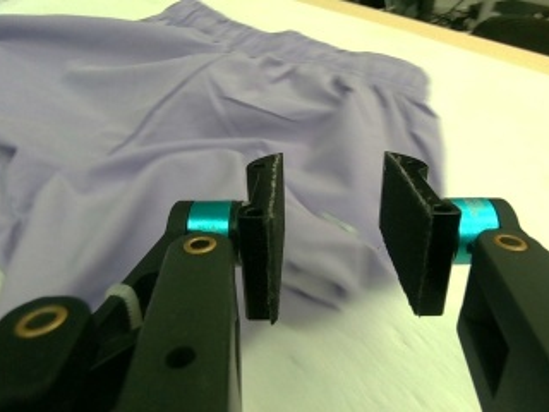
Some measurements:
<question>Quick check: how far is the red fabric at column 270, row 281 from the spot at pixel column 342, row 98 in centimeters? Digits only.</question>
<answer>Not visible</answer>
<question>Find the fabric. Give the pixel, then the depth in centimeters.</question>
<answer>column 114, row 129, 25.4 centimeters</answer>
